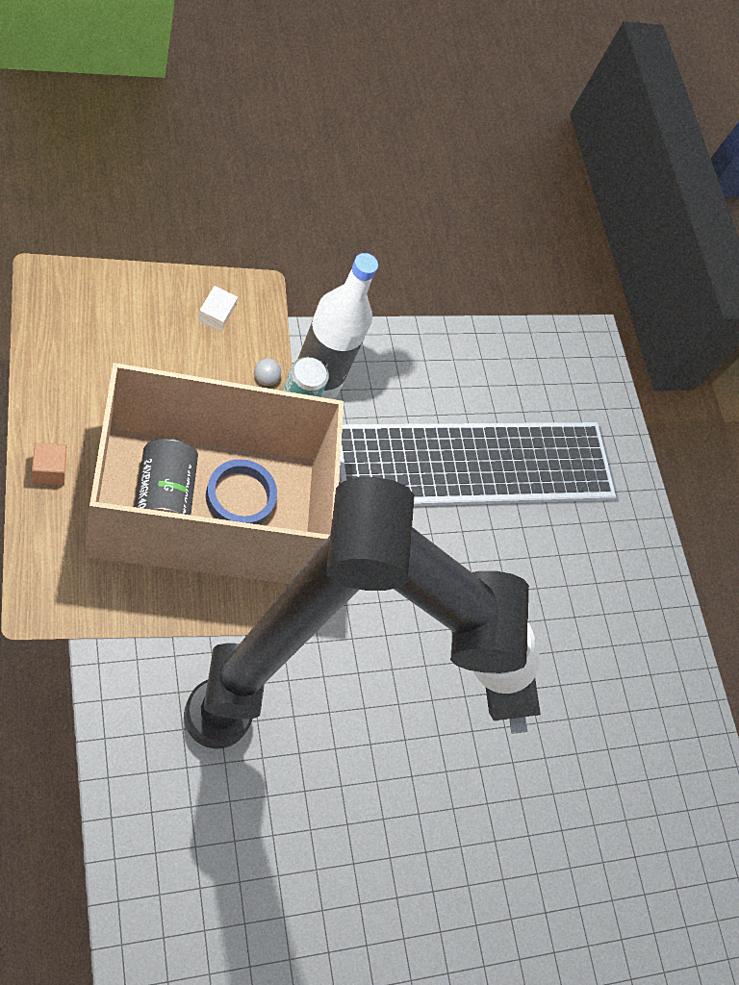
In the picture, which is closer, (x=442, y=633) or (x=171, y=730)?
(x=171, y=730)

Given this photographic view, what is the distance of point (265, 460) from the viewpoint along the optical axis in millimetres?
1611

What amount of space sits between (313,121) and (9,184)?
30.90 inches

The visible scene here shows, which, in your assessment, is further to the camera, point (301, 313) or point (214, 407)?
point (301, 313)

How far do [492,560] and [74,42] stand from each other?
1.775 metres

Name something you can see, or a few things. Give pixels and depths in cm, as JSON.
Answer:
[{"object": "can", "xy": [167, 476], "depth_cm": 148.1}]

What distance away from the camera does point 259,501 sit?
158.2 centimetres

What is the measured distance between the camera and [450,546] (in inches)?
64.36

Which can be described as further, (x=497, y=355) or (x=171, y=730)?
(x=497, y=355)

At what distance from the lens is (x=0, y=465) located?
228.8cm

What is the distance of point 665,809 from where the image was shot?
5.086ft

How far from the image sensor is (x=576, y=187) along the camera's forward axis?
3022mm

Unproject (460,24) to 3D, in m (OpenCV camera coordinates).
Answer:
(0.256, -1.316, 3.169)

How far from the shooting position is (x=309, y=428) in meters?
1.547

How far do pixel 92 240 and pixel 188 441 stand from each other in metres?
1.157

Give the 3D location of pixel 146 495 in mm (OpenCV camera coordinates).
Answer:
(-291, 4, 1472)

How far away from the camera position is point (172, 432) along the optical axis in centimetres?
157.3

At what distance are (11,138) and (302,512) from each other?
5.014 feet
